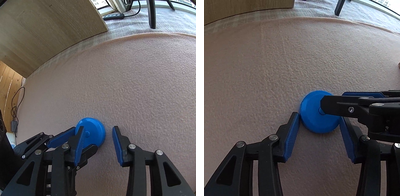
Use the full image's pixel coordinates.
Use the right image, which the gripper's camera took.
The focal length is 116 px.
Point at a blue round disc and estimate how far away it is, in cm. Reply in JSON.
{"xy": [313, 116], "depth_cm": 11.9}
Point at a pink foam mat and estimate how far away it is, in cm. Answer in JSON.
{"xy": [262, 73], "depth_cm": 13.7}
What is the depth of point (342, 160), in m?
0.118
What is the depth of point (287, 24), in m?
0.190
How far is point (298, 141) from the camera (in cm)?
11.6
